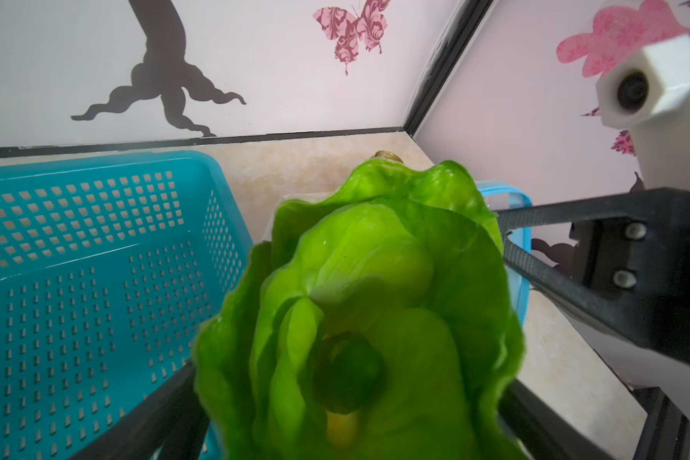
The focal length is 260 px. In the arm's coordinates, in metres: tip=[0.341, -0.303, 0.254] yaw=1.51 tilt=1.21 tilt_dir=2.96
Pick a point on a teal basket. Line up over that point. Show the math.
Teal basket: pixel (504, 197)
Going straight down, the gripper lands at: (267, 430)
Gap right in the picture ≈ 0.094 m
Gap up in the picture ≈ 0.082 m
Picture right, in the arm's axes = (cos(yaw), sin(yaw)) = (cos(1.51), sin(1.51)) = (0.061, 0.998)
Picture up, in the arm's axes = (-sin(yaw), cos(yaw)) = (-0.998, 0.061)
Move = gap right · picture right + gap up · picture up = 0.094 · (0.061, 0.998) + 0.082 · (-0.998, 0.061) = (-0.076, 0.099) m
New position = tip + move = (0.341, -0.303) + (-0.076, 0.099) = (0.265, -0.204) m
Distance to move = √((-0.076)² + 0.099²) = 0.125 m
Lined up already (within 0.02 m)? 0.125 ≥ 0.02, so no
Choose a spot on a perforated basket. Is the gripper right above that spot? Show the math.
Perforated basket: pixel (108, 245)
Going straight down, the gripper lands at: (267, 430)
Gap right in the picture ≈ -0.216 m
Gap up in the picture ≈ 0.162 m
Picture right, in the arm's axes = (cos(yaw), sin(yaw)) = (cos(1.51), sin(1.51)) = (0.061, 0.998)
Picture up, in the arm's axes = (-sin(yaw), cos(yaw)) = (-0.998, 0.061)
Move = gap right · picture right + gap up · picture up = -0.216 · (0.061, 0.998) + 0.162 · (-0.998, 0.061) = (-0.175, -0.206) m
New position = tip + move = (0.341, -0.303) + (-0.175, -0.206) = (0.166, -0.509) m
Distance to move = √((-0.175)² + (-0.206)²) = 0.270 m
Lined up (within 0.02 m)? 0.270 ≥ 0.02, so no
